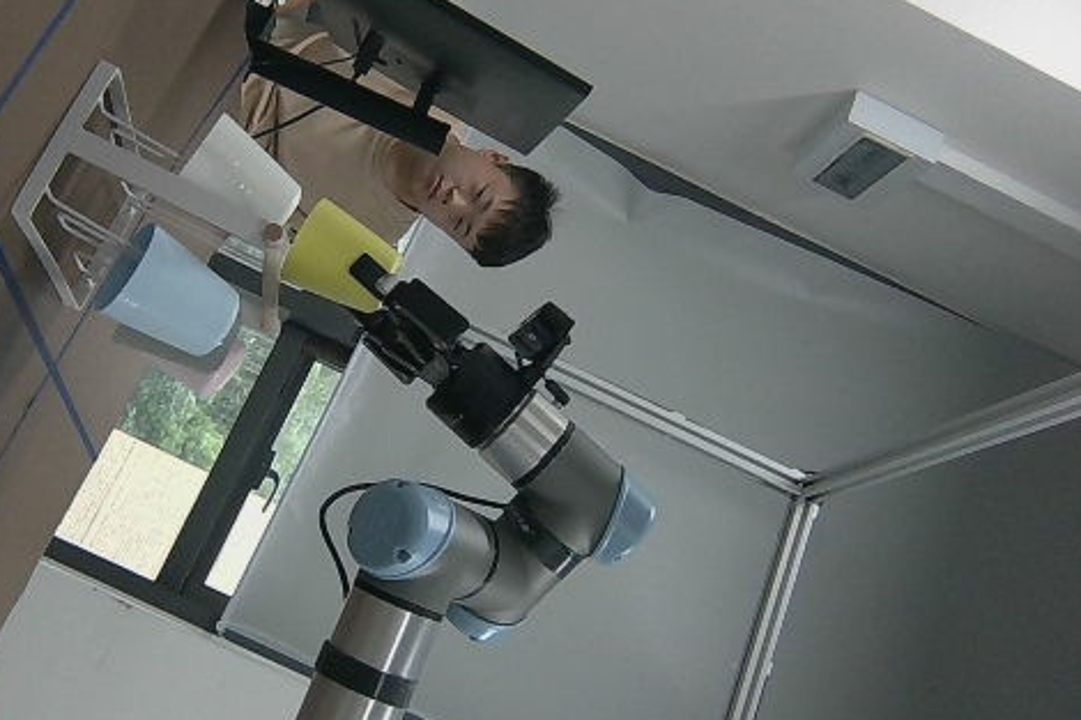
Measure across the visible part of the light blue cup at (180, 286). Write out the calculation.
True size ≈ 6.4 cm
Edge pixels: (148, 334), (198, 260)
Apparent size = √((198 − 148)² + (334 − 260)²) = 89 px
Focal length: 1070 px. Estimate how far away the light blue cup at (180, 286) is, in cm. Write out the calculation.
Distance from the camera = focal length × true size ÷ apparent size = 1070 × 6.4 ÷ 89 = 76.9 cm
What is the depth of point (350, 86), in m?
1.281
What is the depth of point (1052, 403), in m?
1.060
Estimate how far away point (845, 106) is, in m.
2.609
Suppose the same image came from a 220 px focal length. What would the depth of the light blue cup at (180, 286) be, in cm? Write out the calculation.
Distance from the camera = focal length × true size ÷ apparent size = 220 × 6.4 ÷ 89 = 15.8 cm
